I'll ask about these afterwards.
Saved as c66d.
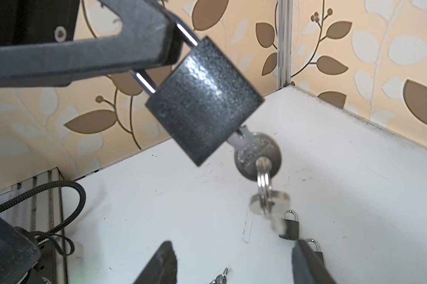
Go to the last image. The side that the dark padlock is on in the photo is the right.
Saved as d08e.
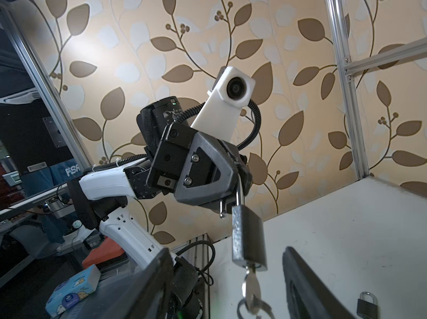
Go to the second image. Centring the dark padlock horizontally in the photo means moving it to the left.
